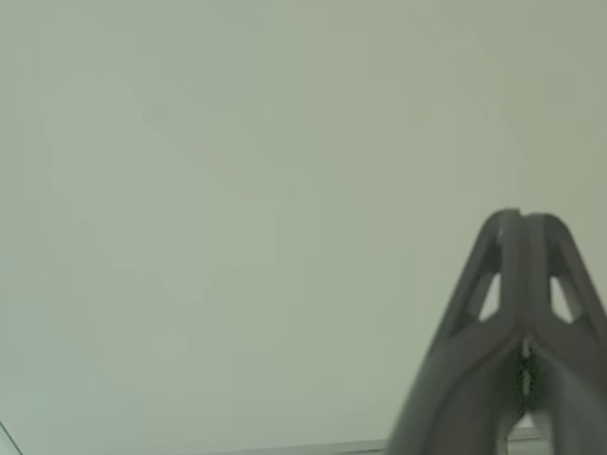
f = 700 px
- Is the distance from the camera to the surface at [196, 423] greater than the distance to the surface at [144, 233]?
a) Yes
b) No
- a
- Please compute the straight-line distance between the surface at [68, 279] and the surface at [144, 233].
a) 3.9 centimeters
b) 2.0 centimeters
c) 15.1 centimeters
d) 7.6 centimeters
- c
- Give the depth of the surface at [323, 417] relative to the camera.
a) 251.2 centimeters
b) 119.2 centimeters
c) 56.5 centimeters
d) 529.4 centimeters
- b
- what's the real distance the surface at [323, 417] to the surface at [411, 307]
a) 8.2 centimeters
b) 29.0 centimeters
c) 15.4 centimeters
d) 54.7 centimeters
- b
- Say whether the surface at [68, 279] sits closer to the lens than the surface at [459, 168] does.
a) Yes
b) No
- b
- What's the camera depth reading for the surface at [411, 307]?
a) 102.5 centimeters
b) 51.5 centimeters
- a
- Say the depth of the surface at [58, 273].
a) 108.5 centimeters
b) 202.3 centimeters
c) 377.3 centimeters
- a
